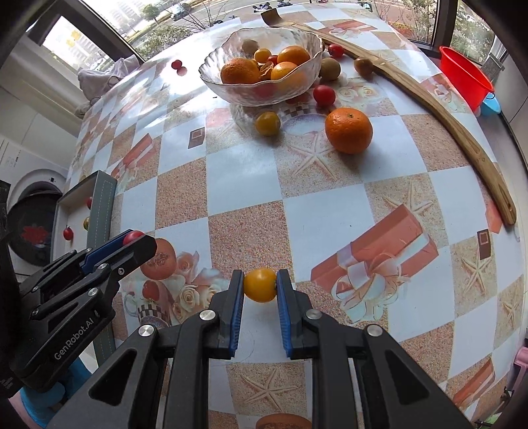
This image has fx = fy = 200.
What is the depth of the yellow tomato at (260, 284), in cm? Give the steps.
Real size ~ 2.1 cm
Endpoints: (260, 267), (260, 302)
Size in pixels = 302 - 267 = 35 px
Distance = focal length * real size / size in pixels = 200 * 2.1 / 35 = 12.0 cm
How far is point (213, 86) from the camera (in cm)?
14.8
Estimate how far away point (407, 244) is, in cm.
12.2
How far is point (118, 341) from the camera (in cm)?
18.2
